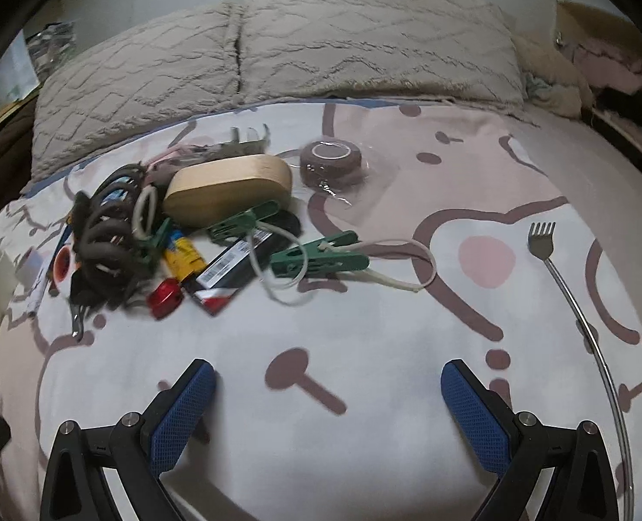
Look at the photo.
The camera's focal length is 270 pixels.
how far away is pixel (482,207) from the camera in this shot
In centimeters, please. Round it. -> Its depth is about 17 cm.
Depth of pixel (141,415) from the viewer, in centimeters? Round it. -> It's 6 cm away.
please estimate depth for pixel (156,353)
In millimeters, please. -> Estimated at 112 mm.
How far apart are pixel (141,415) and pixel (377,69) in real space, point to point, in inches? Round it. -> About 22 in apart.
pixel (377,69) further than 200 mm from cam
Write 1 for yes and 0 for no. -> 1
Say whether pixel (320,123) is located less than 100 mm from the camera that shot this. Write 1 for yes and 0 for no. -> 0
